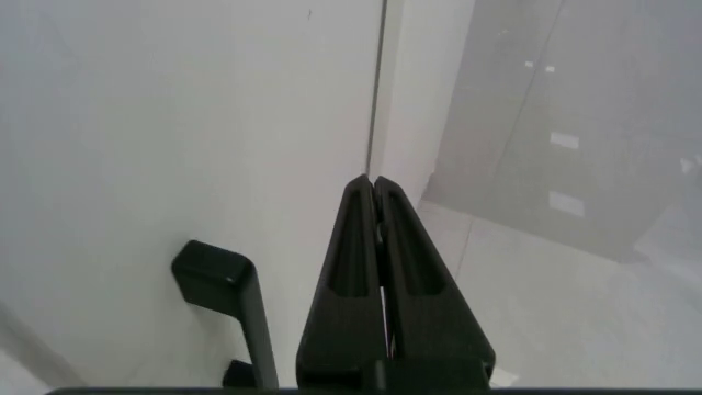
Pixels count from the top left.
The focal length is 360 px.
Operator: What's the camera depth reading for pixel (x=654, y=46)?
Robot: 746 mm
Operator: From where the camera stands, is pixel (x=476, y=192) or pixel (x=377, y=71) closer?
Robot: pixel (x=377, y=71)
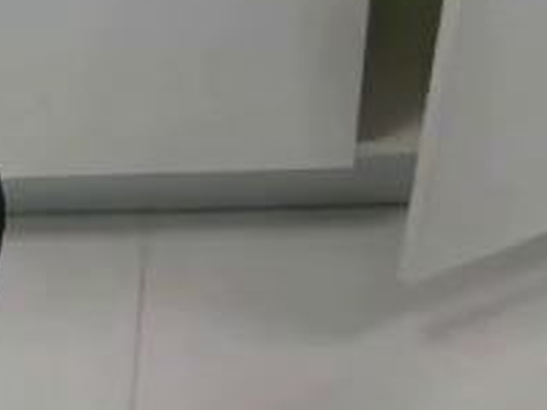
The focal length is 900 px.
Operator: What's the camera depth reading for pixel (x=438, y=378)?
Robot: 820 mm
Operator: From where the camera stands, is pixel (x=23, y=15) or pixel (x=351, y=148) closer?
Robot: pixel (x=23, y=15)
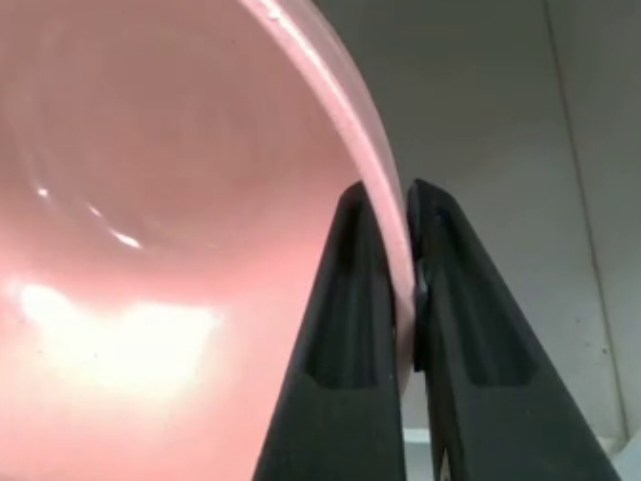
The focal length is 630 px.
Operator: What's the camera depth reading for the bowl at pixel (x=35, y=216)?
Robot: 163 mm
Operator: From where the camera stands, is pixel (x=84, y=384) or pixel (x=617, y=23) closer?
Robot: pixel (x=84, y=384)
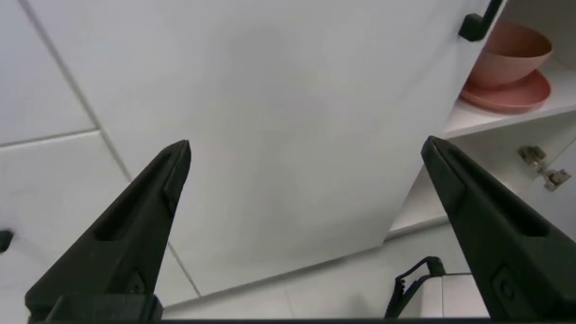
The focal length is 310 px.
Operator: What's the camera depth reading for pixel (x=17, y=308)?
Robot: 409 mm
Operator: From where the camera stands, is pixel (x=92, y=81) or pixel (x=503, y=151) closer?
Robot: pixel (x=92, y=81)
